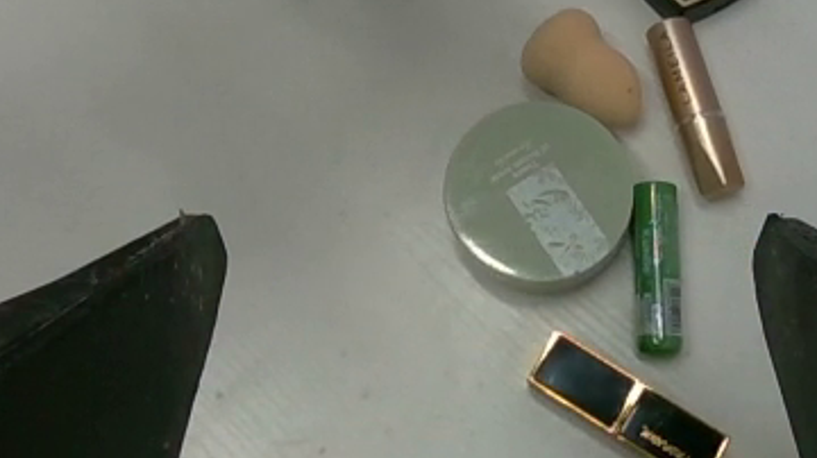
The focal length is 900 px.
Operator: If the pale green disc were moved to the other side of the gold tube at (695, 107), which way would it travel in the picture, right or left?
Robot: Right
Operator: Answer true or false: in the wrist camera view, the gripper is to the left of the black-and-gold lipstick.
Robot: True
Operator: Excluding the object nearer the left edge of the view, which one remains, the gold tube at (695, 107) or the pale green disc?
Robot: The gold tube
